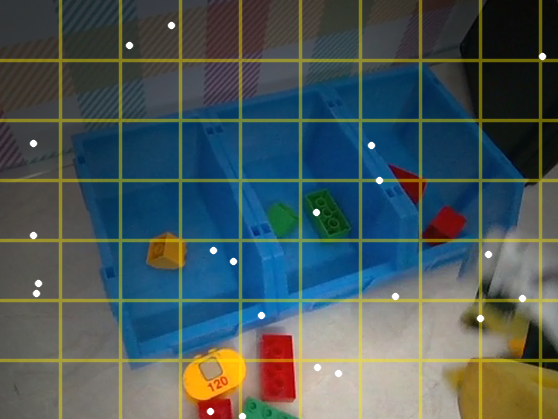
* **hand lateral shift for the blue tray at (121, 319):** 9 centimetres to the left
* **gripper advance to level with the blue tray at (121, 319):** 26 centimetres
